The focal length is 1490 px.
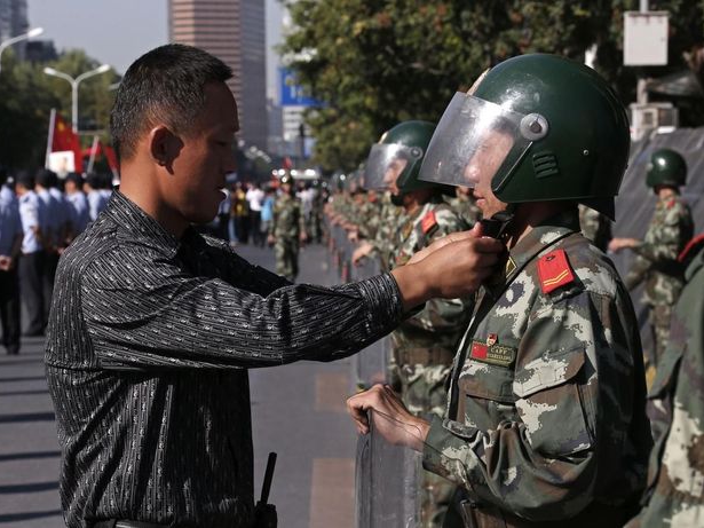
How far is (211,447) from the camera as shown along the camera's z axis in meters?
3.02

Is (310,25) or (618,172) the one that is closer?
(618,172)

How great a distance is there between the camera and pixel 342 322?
2937mm

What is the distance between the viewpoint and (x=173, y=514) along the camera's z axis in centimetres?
298

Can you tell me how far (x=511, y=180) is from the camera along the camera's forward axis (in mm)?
3363

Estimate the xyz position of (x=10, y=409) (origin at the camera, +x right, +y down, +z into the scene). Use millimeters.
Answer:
(-2783, 1186, 12155)

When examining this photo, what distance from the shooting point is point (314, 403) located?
40.8 ft

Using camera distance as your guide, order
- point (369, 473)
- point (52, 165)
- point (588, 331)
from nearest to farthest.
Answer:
point (588, 331), point (369, 473), point (52, 165)

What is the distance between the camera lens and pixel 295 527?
8.00m

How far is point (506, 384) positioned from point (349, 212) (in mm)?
25180

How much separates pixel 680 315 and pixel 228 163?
1.18 meters

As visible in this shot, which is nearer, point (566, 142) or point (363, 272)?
point (566, 142)

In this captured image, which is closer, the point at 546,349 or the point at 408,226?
the point at 546,349

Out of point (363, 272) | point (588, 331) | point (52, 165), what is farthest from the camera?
point (52, 165)

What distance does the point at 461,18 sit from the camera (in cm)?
2133

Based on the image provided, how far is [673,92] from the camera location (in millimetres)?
23627

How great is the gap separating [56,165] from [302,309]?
27125 millimetres

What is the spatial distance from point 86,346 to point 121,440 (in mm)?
202

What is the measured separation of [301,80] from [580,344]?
31.9m

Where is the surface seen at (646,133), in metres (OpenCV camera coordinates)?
(3.64, -1.61, 18.45)

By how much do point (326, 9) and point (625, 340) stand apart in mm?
27046

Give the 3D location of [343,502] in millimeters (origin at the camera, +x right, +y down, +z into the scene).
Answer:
(-46, 1359, 8508)

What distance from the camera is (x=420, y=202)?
8.08 metres
